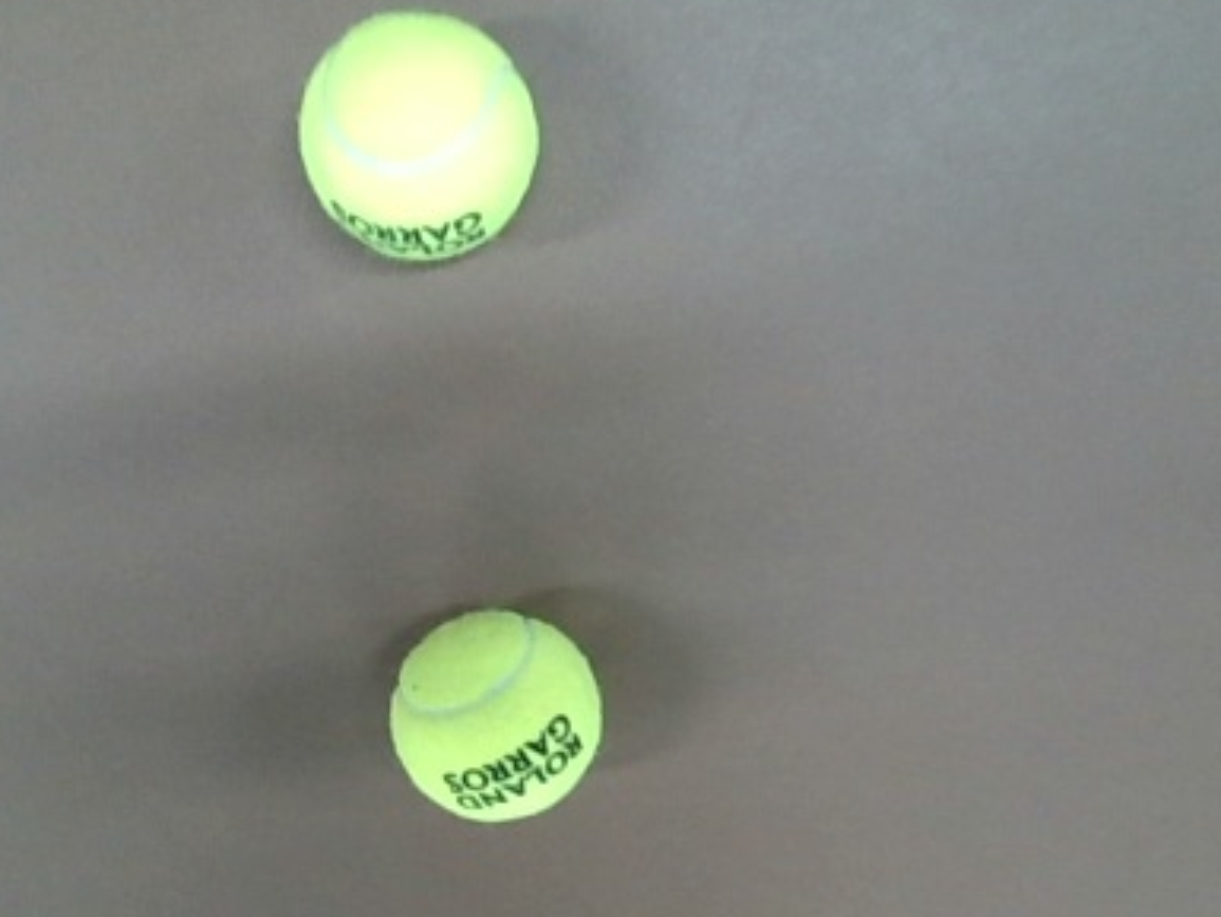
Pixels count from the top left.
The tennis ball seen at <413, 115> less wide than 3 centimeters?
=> No
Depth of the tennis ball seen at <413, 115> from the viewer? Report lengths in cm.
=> I'd estimate 32.4 centimeters.
